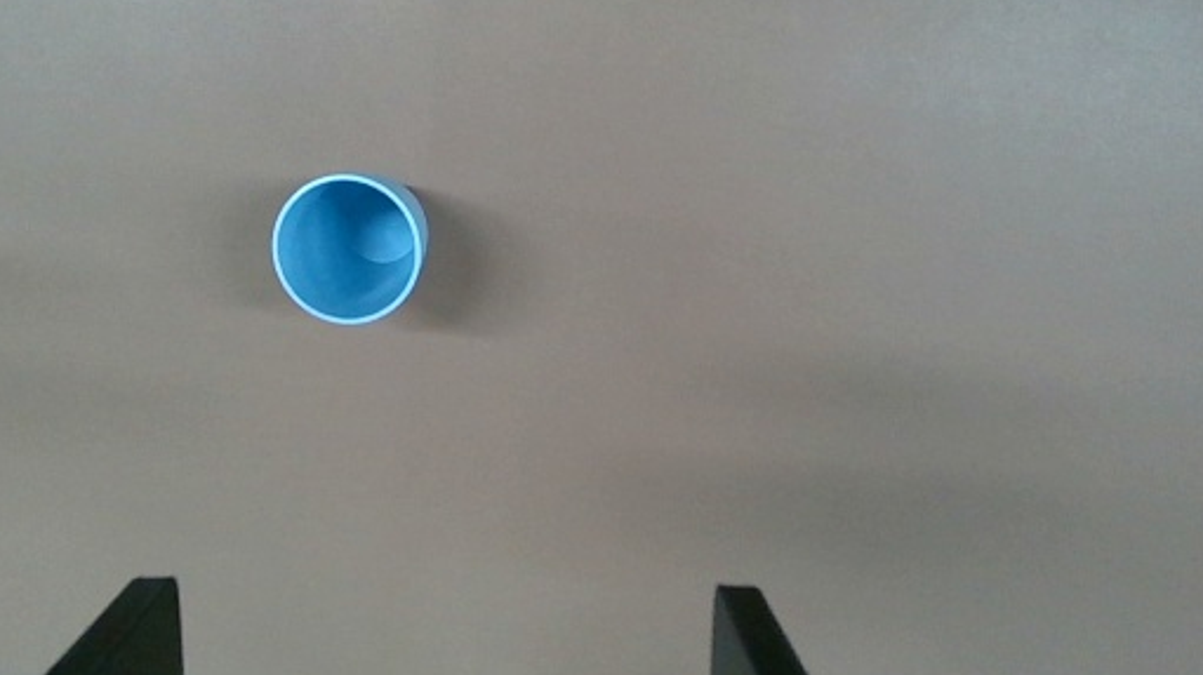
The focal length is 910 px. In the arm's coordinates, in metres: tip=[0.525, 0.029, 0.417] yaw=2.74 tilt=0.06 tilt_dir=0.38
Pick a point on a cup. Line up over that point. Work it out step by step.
Cup: pixel (349, 234)
Where the gripper would land: (517, 263)
Gap right in the picture ≈ -0.105 m
Gap up in the picture ≈ 0.020 m
Picture right, in the arm's axes = (cos(yaw), sin(yaw)) = (cos(2.74), sin(2.74)) = (-0.920, 0.391)
Picture up, in the arm's axes = (-sin(yaw), cos(yaw)) = (-0.391, -0.920)
Move = gap right * picture right + gap up * picture up = -0.105 * (-0.920, 0.391) + 0.020 * (-0.391, -0.920) = (0.089, -0.059) m
Goal = tip + move = (0.525, 0.029) + (0.089, -0.059) = (0.614, -0.030) m
Distance to move = sqrt(0.089^2 + (-0.059)^2) = 0.107 m
Lined up to begin with (within 0.02 m)? 0.107 >= 0.02, so no
